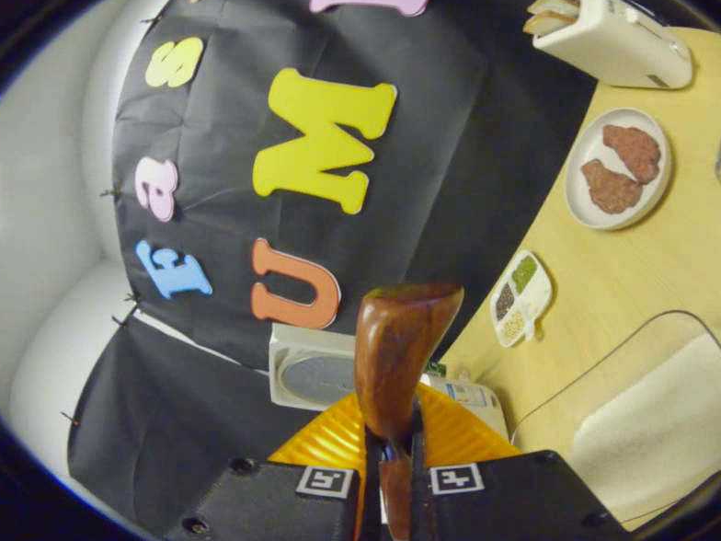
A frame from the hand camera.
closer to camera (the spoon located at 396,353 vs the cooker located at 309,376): the spoon
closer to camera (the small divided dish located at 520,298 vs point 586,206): point 586,206
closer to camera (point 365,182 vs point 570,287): point 570,287
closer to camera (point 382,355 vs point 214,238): point 382,355
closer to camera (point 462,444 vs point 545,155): point 462,444
